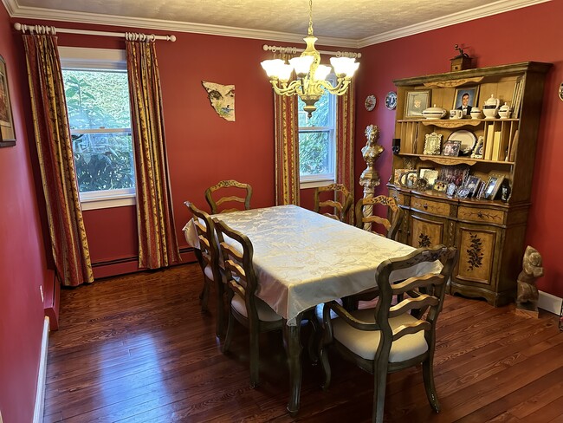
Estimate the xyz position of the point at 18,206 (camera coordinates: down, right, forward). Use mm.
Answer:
(-29, -1628, 2400)

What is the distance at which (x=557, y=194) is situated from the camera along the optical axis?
311 centimetres

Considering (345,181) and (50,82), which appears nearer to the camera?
(50,82)

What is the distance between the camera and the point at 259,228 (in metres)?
2.95

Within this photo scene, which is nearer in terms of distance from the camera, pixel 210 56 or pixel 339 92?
pixel 339 92

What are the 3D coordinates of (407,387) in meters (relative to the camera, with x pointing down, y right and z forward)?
(1.06, 0.76, 2.33)

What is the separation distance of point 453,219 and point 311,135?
2.22m

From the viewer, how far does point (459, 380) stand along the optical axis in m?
2.37

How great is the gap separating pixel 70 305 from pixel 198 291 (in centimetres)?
110

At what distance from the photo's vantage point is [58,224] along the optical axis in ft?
12.1

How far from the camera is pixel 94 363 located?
8.41ft

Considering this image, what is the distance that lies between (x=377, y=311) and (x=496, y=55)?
288cm

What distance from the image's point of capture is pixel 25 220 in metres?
2.63

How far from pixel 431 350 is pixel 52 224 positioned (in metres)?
3.41

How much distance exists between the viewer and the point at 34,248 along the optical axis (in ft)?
9.43

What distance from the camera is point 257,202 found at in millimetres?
4727

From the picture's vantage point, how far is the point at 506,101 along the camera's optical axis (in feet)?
10.9

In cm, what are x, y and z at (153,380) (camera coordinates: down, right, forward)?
(104, -79, 240)

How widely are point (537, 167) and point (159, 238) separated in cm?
359

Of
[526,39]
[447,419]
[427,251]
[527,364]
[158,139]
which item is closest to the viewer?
[427,251]

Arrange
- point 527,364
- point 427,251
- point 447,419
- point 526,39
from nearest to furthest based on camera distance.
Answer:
point 427,251, point 447,419, point 527,364, point 526,39

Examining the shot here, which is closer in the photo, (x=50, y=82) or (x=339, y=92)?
(x=339, y=92)

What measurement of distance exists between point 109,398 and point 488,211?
3.09m
